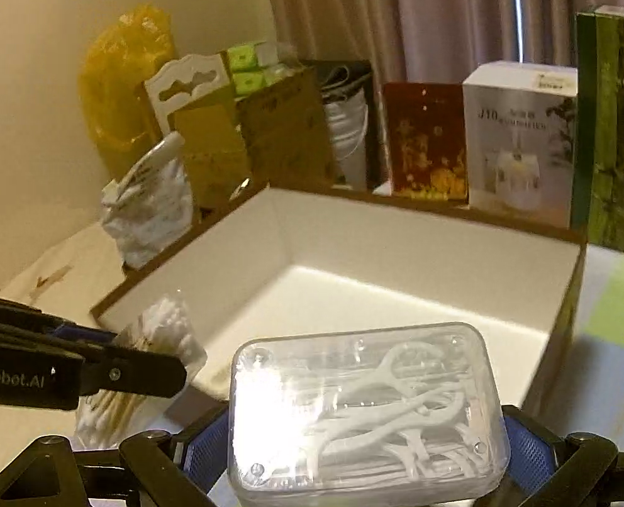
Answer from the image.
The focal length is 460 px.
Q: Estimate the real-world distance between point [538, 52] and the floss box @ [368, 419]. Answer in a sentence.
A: A string stretched from point [538, 52] to the floss box @ [368, 419] would measure 1386 mm.
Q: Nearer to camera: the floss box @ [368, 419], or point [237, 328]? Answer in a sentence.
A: Of point [237, 328] and the floss box @ [368, 419], the one nearer the lens is the floss box @ [368, 419].
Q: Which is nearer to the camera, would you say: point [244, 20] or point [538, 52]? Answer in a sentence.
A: Of point [244, 20] and point [538, 52], the lower depth value goes to point [538, 52].
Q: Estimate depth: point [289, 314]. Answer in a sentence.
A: Point [289, 314] is at a depth of 497 mm.
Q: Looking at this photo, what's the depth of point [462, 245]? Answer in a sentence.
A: Point [462, 245] is at a depth of 395 mm.
